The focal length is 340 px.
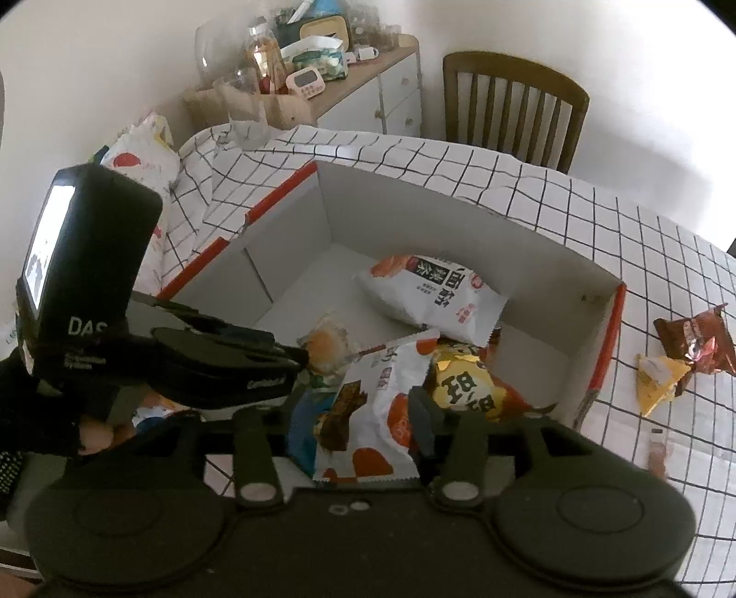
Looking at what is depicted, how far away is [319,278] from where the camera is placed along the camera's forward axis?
0.34 metres

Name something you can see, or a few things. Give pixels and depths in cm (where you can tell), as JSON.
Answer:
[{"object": "white-and-orange snack bag", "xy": [372, 414], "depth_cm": 17.2}, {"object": "brown foil snack packet", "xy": [694, 341]}, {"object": "tablecloth", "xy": [644, 257], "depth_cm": 30.3}, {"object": "yellow triangular packet", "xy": [658, 381]}]

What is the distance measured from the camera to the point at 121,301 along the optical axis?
0.10m

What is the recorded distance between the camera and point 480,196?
0.38m

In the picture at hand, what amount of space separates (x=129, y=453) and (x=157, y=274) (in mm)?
343

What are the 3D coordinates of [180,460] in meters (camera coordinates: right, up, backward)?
(-0.039, -0.032, -0.062)

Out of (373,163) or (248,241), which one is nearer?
(248,241)

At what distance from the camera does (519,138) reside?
85.9 centimetres

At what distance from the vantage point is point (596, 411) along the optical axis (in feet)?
0.75

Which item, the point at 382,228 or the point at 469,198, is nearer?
the point at 382,228

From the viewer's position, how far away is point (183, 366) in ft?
0.37

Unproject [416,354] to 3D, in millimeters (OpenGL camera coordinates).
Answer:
(32, -24, -199)

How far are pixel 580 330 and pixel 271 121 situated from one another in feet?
1.90

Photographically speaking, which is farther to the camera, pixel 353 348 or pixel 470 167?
pixel 470 167

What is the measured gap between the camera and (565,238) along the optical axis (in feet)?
1.09

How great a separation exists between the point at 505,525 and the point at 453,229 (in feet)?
0.76

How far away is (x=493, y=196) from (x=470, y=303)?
0.21 meters

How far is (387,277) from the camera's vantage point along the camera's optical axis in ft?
0.92
